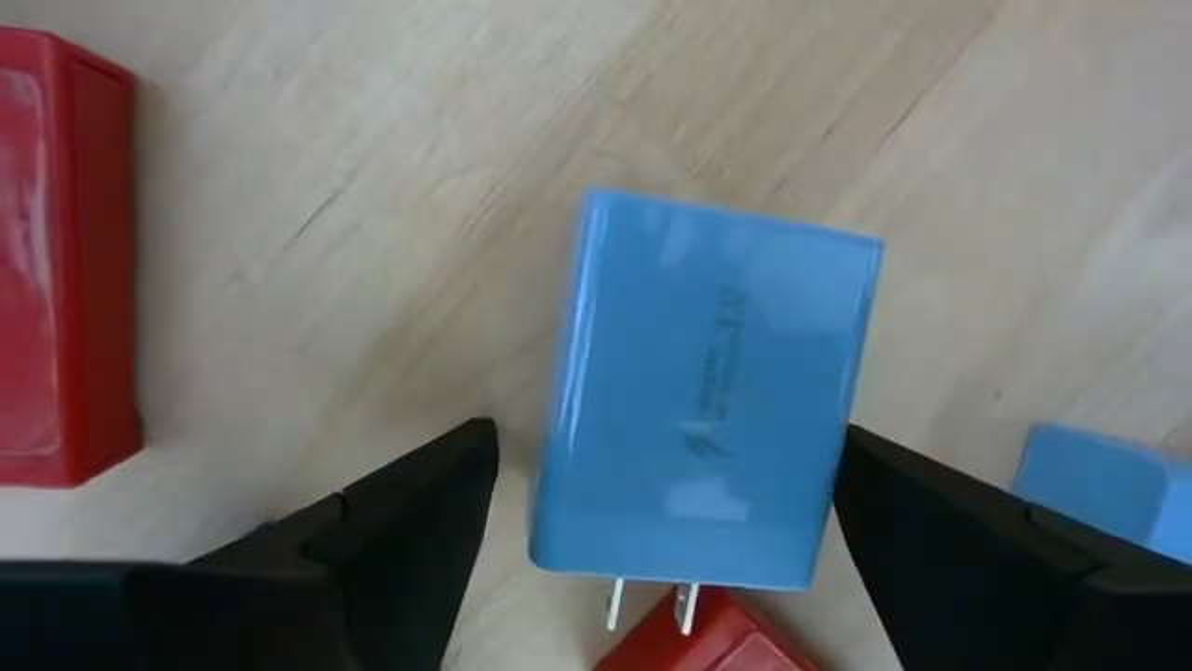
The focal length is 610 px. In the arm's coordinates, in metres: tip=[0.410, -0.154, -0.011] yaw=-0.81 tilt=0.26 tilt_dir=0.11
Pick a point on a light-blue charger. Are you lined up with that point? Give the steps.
Light-blue charger: at (704, 410)
Going straight down, the gripper lands at: (657, 446)
Error right in the picture ≈ 0.000 m
Error up in the picture ≈ 0.013 m
Picture right, in the arm's axes = (cos(yaw), sin(yaw)) = (cos(-0.81), sin(-0.81)) = (0.689, -0.724)
Picture up, in the arm's axes = (-sin(yaw), cos(yaw)) = (0.724, 0.689)
Move = error right · picture right + error up · picture up = 0.000 · (0.689, -0.724) + 0.013 · (0.724, 0.689) = (0.009, 0.009) m
New position = tip + move = (0.410, -0.154) + (0.009, 0.009) = (0.419, -0.145) m
Distance to move = √(0.009² + 0.009²) = 0.013 m
Lined up (within 0.02 m)? 0.013 < 0.02, so yes
